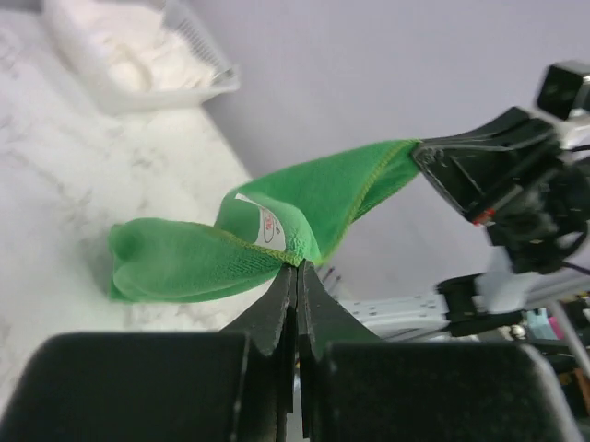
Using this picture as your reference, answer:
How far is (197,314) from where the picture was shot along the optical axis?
0.610 m

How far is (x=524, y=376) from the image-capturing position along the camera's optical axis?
31 millimetres

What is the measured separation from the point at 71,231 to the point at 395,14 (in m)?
0.684

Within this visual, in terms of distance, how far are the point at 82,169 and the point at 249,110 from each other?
43.2 centimetres

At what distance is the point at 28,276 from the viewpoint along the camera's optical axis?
45.4 cm

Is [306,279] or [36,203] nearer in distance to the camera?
[306,279]

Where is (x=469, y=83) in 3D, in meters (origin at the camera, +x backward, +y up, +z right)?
(-0.682, 0.265, 0.323)

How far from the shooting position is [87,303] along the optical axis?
1.611 ft

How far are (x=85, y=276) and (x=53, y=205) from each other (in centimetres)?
11.5

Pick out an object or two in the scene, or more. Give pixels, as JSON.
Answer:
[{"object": "small white tag", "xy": [262, 221]}]

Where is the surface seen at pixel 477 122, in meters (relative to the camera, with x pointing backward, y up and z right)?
(-0.701, 0.197, 0.346)

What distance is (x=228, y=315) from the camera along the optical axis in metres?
0.655

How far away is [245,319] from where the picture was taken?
0.086 metres

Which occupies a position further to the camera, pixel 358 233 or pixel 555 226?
pixel 358 233

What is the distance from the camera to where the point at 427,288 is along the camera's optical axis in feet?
2.895

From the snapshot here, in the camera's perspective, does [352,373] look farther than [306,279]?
No

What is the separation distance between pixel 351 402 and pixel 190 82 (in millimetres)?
853

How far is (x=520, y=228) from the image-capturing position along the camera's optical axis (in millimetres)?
364
